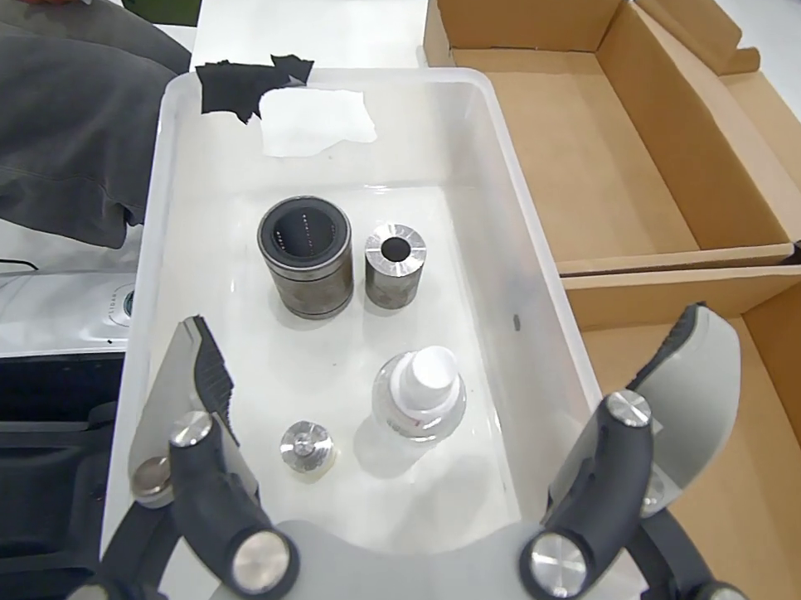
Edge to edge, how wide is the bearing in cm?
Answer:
4.7 cm.
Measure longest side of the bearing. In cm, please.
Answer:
7.9 cm.
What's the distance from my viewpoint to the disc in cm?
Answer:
19.6 cm.
